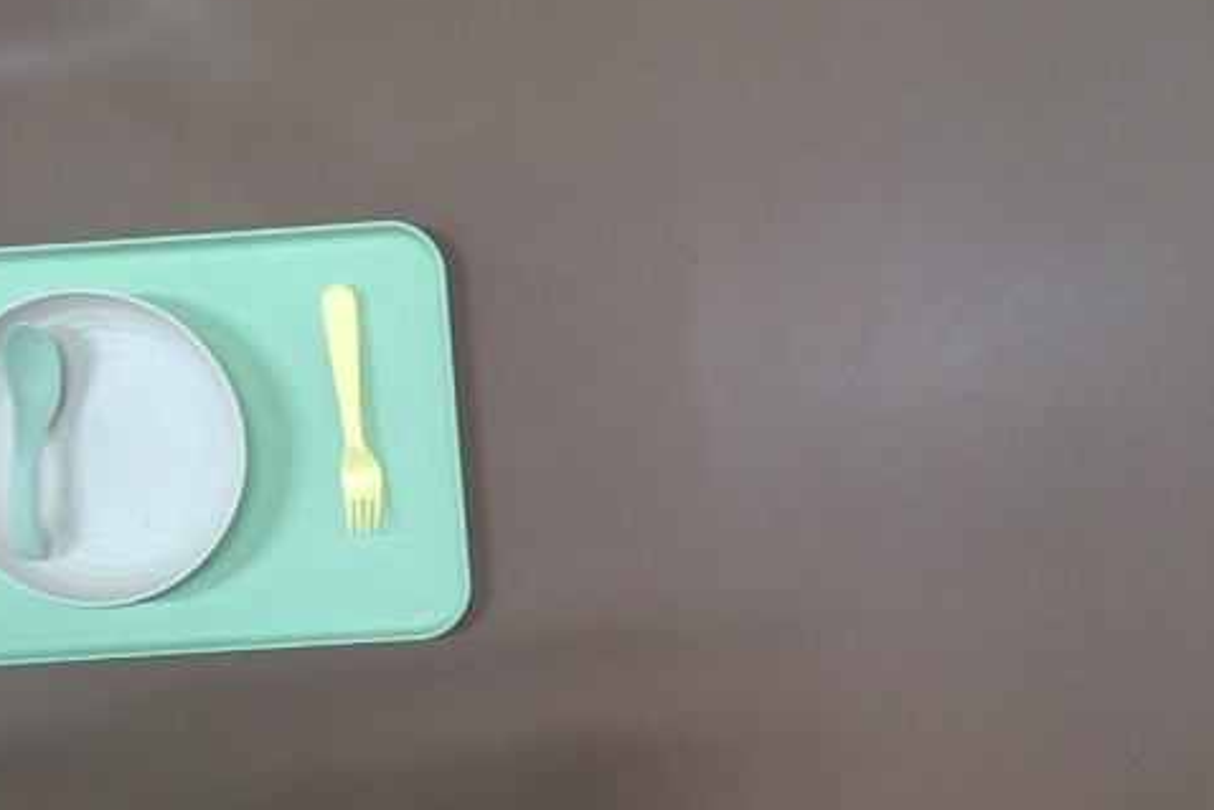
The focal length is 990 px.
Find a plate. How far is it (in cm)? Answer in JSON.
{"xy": [143, 463], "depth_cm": 63.0}
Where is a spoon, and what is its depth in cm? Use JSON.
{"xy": [31, 351], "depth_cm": 61.3}
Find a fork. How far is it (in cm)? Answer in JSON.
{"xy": [364, 478], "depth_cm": 62.8}
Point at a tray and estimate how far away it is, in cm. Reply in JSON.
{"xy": [290, 580], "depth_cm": 63.5}
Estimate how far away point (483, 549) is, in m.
0.63
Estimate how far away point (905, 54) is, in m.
0.61
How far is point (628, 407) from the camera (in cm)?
62.6
